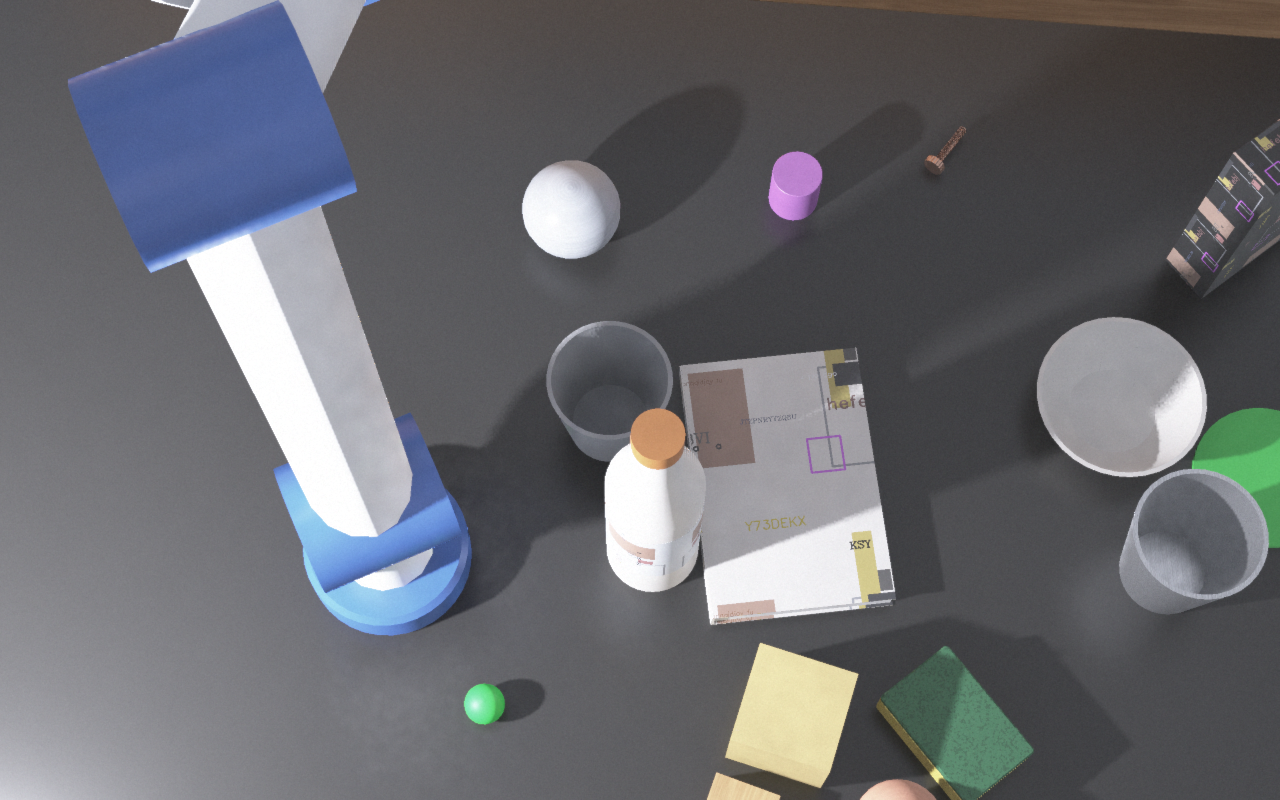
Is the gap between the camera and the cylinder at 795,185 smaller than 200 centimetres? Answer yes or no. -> yes
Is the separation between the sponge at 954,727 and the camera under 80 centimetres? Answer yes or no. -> no
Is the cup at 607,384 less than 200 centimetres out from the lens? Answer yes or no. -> yes
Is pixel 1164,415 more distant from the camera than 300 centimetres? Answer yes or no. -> no
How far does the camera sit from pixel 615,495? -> approx. 116 centimetres
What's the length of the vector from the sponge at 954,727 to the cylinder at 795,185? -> approx. 38 centimetres
